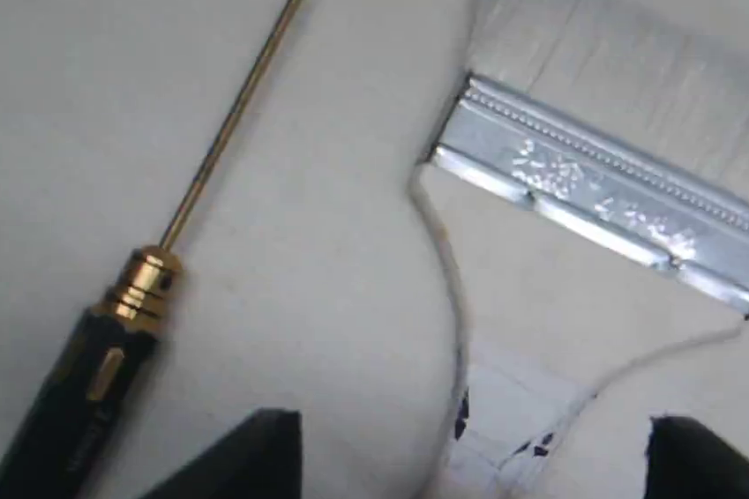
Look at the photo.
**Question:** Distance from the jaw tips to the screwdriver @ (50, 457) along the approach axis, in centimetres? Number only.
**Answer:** 4.5

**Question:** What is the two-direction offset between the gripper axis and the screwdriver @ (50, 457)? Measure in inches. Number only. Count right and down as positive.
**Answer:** (-3.6, 1.1)

